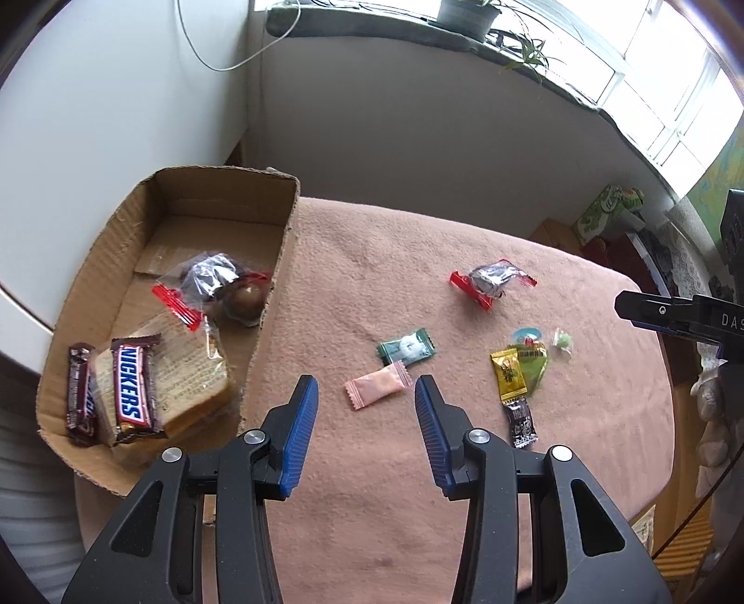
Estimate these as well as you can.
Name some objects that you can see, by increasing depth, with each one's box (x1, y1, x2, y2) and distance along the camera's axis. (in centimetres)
1. snickers bar: [111, 334, 165, 444]; 11.5 cm
2. packaged bread slice: [93, 310, 231, 446]; 14.9 cm
3. red clear snack package: [152, 253, 271, 331]; 16.7 cm
4. pink wrapped candy: [345, 361, 413, 410]; 20.7 cm
5. yellow candy packet: [491, 348, 528, 402]; 22.9 cm
6. green candy packet: [377, 328, 436, 366]; 23.2 cm
7. green candy packet: [511, 327, 548, 394]; 23.4 cm
8. cardboard box: [36, 166, 299, 495]; 24.3 cm
9. red clear snack package: [450, 259, 537, 310]; 24.4 cm
10. green wrapped candy: [552, 328, 573, 357]; 26.0 cm
11. cardboard box: [529, 218, 583, 257]; 79.9 cm

